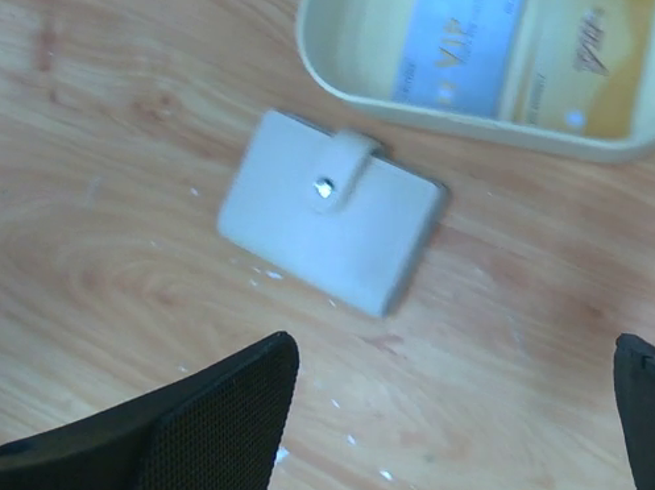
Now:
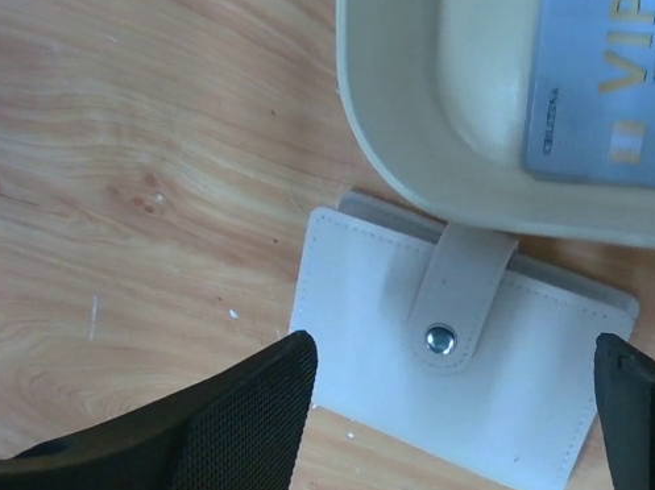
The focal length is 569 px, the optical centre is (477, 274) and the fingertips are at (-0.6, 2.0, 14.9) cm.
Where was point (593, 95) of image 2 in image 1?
[432, 68]
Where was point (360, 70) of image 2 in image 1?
[313, 41]
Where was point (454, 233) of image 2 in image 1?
[343, 134]
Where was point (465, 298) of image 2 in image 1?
[342, 164]
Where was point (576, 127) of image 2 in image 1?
[422, 83]
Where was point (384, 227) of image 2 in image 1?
[305, 125]
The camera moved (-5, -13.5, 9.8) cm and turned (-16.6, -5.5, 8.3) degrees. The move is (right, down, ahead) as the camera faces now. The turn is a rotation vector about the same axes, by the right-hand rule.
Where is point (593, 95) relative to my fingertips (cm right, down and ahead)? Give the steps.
Same point in image 1: (432, 68)
Lens distortion: small
With the camera's turn undone = (432, 68) rotated by (16.6, 5.5, -8.3) degrees = (437, -138)
Disparity in y = -138 - 95 = -233 px
Pixels from centre = -138 - 274 = -412 px
Depth = (focal length * move down - pixels from centre * move ahead) / disparity = (569 * (-13.5) - (-412) * 9.8) / (-233) = (-7681.5 - (-4037.6)) / (-233) = -3643.9 / (-233) = 15.6 cm
Right of the camera = (x - centre x) * depth / focal length = (593 - 477) * 15.6 / 569 = 3.2 cm
Down from the camera = (y - centre y) * depth / focal length = (95 - 274) * 15.6 / 569 = -4.9 cm
From the fingertips = (right, down, depth) - fingertips = (3.2, -4.9, 15.6) - (-0.6, 2.0, 14.9) = (3.8, -6.9, 0.7) cm
Between the fingers? no
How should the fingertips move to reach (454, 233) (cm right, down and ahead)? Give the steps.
Same point in image 1: (343, 134)
Lens distortion: small
With the camera's turn undone = (343, 134) rotated by (16.6, 5.5, -8.3) degrees = (354, -34)
Disparity in y = -34 - 233 = -267 px
Pixels from centre = -34 - 274 = -308 px
Depth = (focal length * move down - pixels from centre * move ahead) / disparity = (569 * (-13.5) - (-308) * 9.8) / (-267) = (-7681.5 - (-3018.4)) / (-267) = -4663.1 / (-267) = 17.5 cm
Right of the camera = (x - centre x) * depth / focal length = (454 - 477) * 17.5 / 569 = -0.7 cm
Down from the camera = (y - centre y) * depth / focal length = (233 - 274) * 17.5 / 569 = -1.3 cm
From the fingertips = (right, down, depth) - fingertips = (-0.7, -1.3, 17.5) - (-0.6, 2.0, 14.9) = (-0.1, -3.3, 2.6) cm
Between the fingers? no
